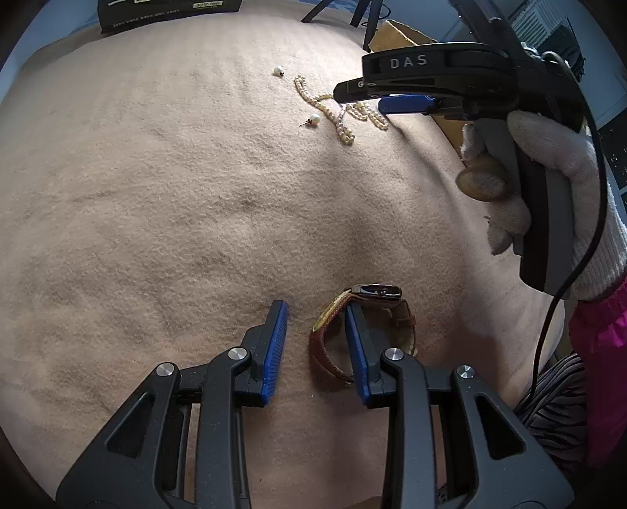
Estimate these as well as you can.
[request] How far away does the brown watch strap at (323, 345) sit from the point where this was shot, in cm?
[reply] 11.5 cm
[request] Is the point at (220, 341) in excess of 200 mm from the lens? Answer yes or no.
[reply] no
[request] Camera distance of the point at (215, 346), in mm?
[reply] 106 mm
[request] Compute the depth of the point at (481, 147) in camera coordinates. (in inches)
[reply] 4.5 in
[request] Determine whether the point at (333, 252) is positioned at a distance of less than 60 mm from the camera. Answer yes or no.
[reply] no
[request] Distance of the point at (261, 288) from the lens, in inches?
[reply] 4.8 in
